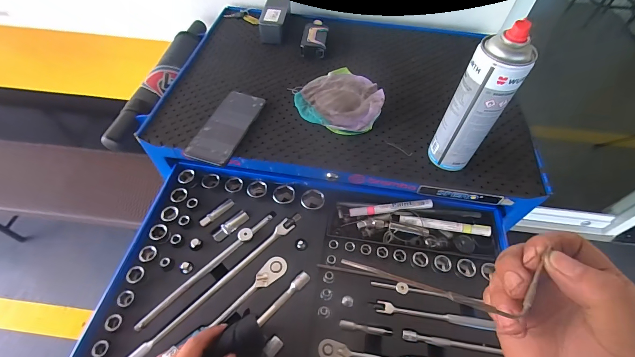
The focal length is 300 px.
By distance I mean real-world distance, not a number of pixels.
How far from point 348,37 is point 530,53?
1.344ft

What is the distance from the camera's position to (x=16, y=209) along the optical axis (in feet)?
4.122

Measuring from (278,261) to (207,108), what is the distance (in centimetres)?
30.7

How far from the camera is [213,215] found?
20.66 inches

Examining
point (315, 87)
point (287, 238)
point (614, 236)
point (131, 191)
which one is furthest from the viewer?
point (614, 236)

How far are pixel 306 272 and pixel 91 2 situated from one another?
1384mm

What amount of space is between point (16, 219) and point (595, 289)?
6.311 ft

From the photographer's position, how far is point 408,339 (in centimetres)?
42.4

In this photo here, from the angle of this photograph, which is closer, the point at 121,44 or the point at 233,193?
the point at 233,193

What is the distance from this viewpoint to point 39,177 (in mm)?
1158

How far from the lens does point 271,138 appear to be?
1.711 ft

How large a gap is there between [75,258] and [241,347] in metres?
1.527

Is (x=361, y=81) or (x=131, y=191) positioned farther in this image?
(x=131, y=191)

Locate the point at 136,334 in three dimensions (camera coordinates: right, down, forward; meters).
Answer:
(-0.250, 0.215, 0.420)

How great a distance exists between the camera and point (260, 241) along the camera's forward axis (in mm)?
499

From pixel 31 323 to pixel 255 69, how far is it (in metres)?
1.501

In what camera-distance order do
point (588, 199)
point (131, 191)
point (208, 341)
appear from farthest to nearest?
point (588, 199)
point (131, 191)
point (208, 341)

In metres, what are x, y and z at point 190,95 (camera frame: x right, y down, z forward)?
(-0.240, -0.157, 0.578)

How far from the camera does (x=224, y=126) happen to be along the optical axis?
1.716ft

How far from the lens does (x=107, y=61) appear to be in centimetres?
147.3

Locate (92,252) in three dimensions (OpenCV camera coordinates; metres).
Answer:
(-1.081, 0.353, 1.461)

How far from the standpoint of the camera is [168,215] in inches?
20.38

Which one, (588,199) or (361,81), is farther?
(588,199)
